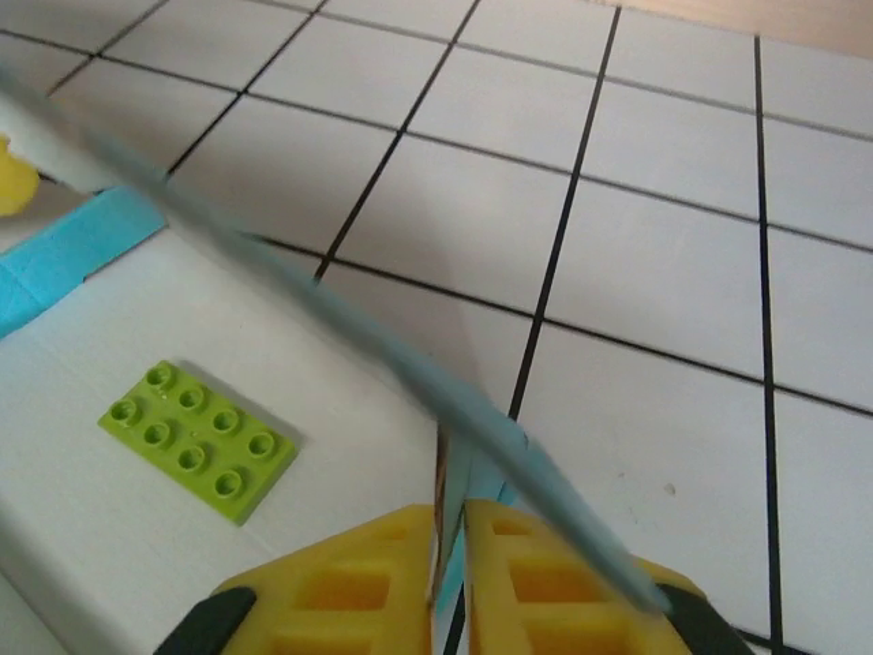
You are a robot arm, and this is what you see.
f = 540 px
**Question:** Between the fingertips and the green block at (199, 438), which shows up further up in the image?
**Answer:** The green block at (199, 438)

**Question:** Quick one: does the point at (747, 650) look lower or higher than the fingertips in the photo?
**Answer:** Lower

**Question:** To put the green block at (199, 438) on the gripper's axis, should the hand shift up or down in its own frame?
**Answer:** Down

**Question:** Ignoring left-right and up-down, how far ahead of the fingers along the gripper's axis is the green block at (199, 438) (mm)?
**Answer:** Approximately 83mm

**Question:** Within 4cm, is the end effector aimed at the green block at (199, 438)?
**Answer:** No

